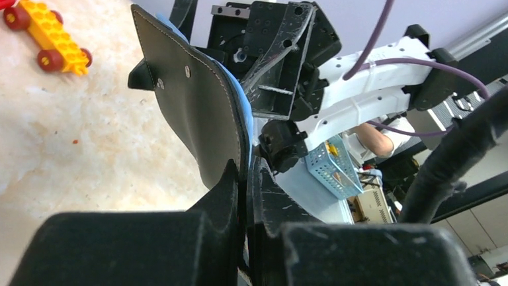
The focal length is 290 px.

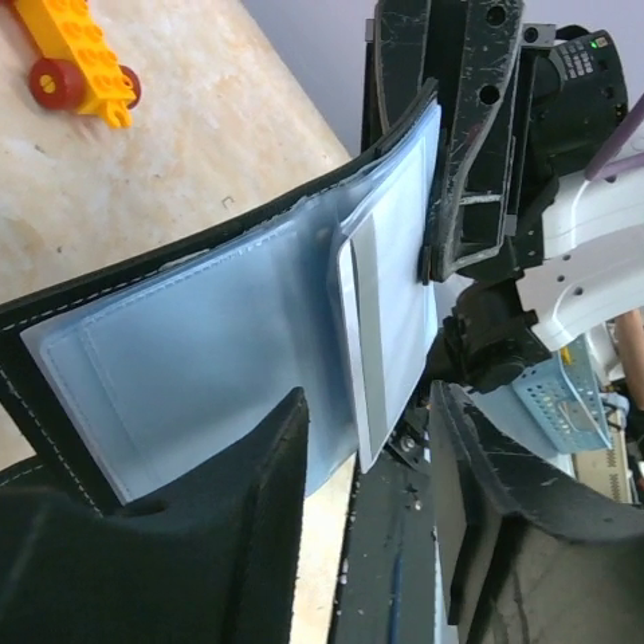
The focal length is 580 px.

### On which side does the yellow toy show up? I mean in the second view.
left

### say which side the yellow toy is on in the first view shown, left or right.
left

